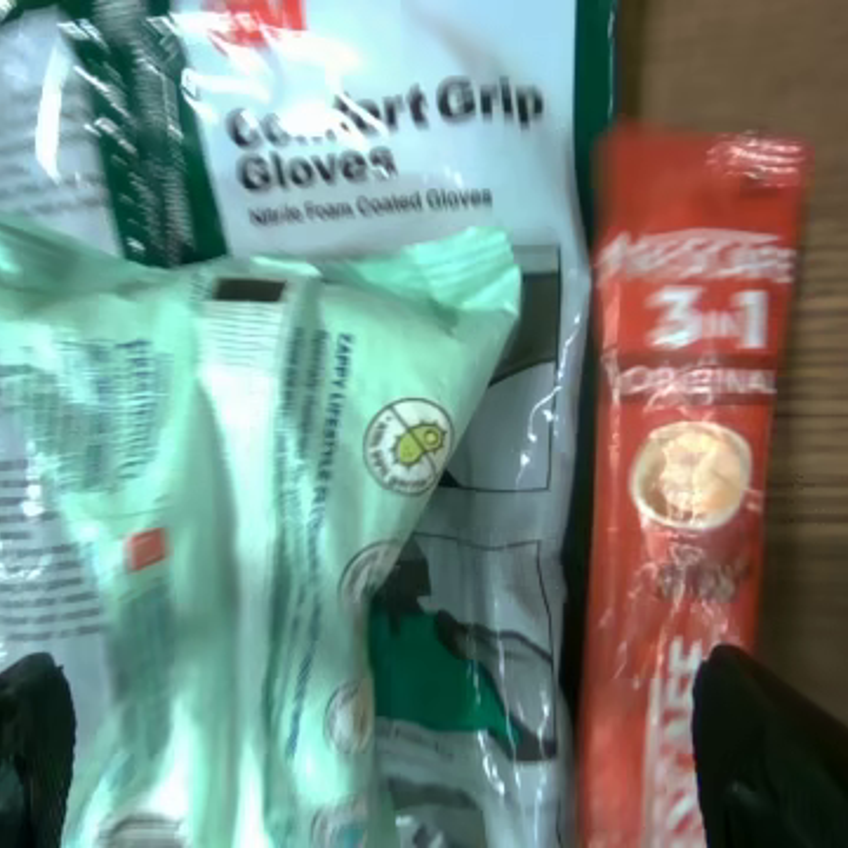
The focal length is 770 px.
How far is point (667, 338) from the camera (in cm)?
11.5
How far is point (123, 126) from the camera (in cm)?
12.7
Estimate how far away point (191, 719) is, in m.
0.11
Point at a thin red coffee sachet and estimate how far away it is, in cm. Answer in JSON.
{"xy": [700, 191], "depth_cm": 11.3}
